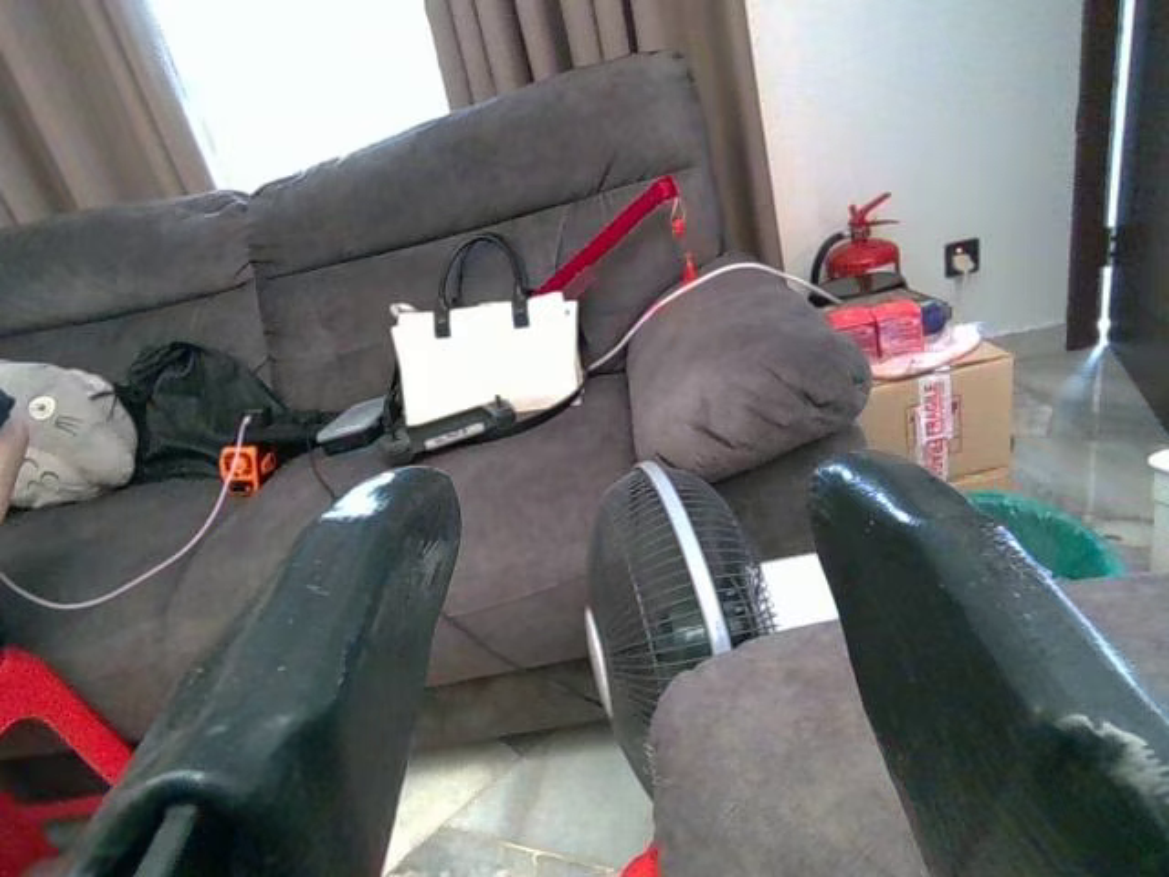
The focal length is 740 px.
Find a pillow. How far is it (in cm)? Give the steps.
Pixel: (83, 439)
Endpoints: (64, 370), (78, 499)
Size in pixels = √((78 − 64)² + (499 − 370)²) = 130 px
Real size ≈ 22.0 cm
Depth = focal length × real size / size in pixels = 740 × 22.0 / 130 = 125.2 cm
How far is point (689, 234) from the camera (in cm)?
123.1
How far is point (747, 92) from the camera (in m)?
1.409
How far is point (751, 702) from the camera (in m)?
0.392
